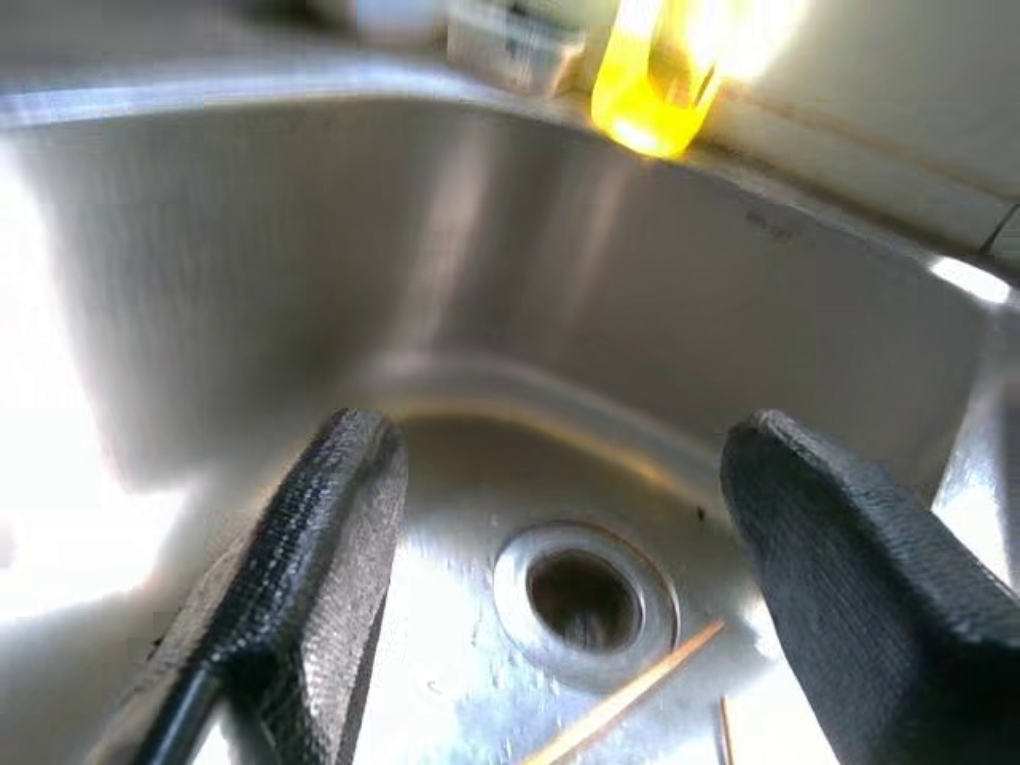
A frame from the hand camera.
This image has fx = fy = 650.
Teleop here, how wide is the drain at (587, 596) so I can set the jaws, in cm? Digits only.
9.8

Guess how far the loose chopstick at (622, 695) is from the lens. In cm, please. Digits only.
32.2

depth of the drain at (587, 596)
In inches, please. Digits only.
14.4

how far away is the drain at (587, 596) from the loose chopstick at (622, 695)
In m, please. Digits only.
0.057

